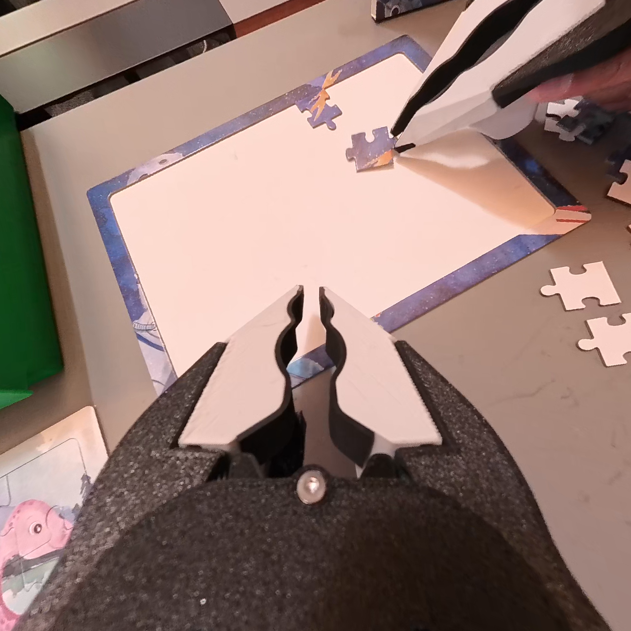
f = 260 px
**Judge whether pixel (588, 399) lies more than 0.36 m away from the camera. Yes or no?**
No

